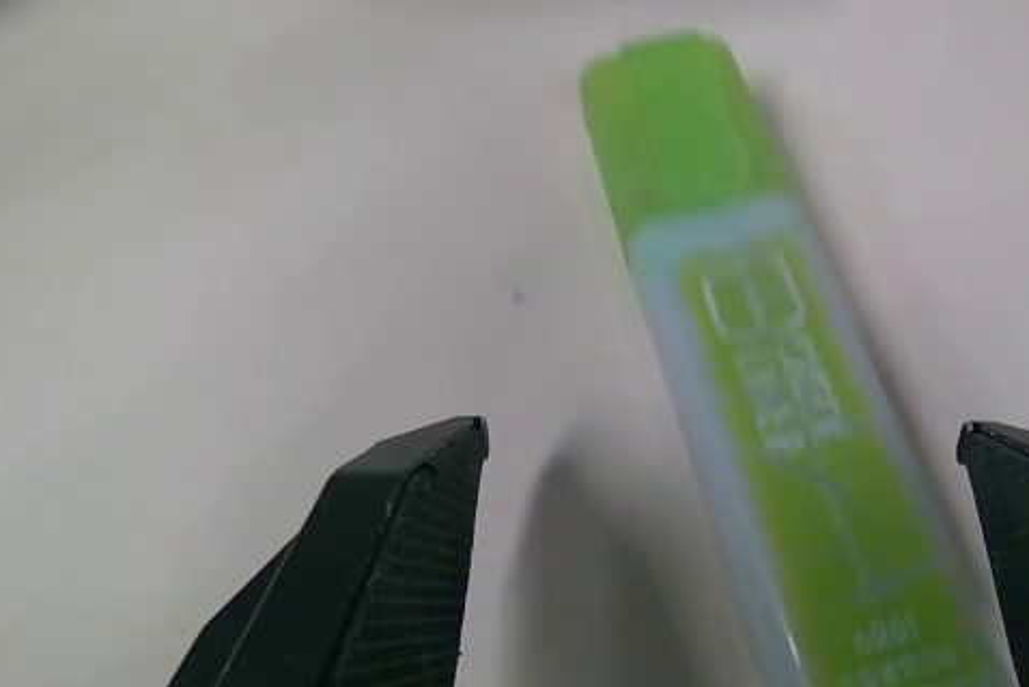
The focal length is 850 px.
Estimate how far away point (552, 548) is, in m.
0.112
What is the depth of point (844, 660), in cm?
9.3
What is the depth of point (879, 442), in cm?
10.3
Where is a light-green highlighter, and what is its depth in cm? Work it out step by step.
Location: (784, 421)
Endpoints: (693, 462), (889, 397)
Span in the image = sqrt((889 - 693)**2 + (462 - 397)**2) = 206 px
Physical span ~ 2.6 cm
Distance from the camera = focal length * physical span / span in the image = 850 * 2.6 / 206 = 10.7 cm
